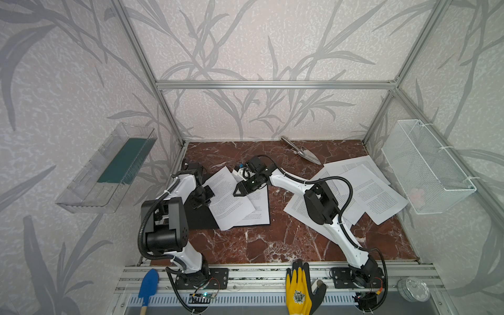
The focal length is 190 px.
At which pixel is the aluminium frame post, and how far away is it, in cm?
(180, 140), 123.3 cm
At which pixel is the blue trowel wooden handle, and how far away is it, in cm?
(148, 286), 74.1 cm
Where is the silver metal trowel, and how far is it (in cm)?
(303, 152), 117.2 cm
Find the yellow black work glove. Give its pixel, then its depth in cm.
(298, 287), 71.9 cm
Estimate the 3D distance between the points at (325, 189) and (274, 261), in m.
0.397
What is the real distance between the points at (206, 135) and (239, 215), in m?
0.594
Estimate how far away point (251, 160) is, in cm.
81.9
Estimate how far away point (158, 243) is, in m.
0.468
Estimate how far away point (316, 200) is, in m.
0.612
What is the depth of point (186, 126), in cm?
118.5
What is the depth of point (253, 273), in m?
0.778
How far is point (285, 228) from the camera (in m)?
0.890
